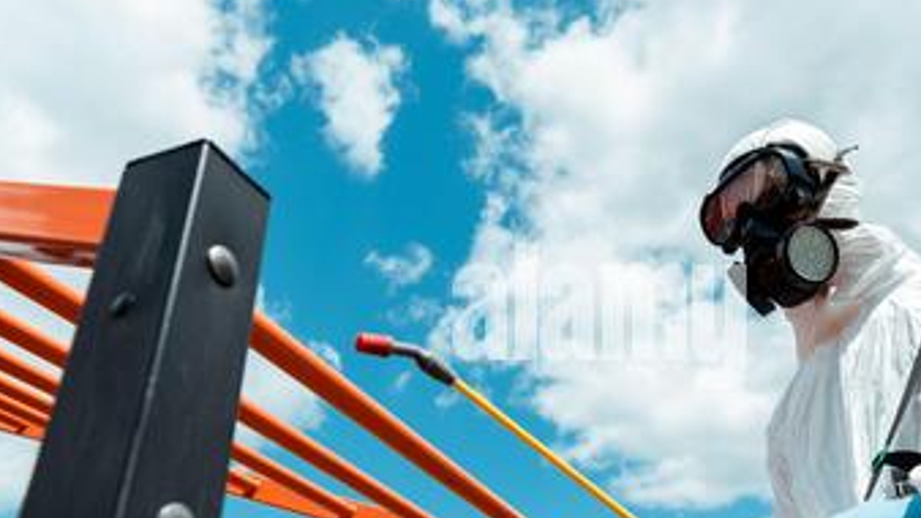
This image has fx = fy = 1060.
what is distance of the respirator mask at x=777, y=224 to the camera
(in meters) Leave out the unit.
1.446
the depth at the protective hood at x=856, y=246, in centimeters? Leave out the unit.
139.8
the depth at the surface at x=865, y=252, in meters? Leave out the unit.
1.396
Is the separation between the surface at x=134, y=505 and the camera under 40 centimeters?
no
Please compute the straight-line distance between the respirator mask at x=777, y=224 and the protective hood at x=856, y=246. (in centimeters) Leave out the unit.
11.2
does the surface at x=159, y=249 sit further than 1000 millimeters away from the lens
no
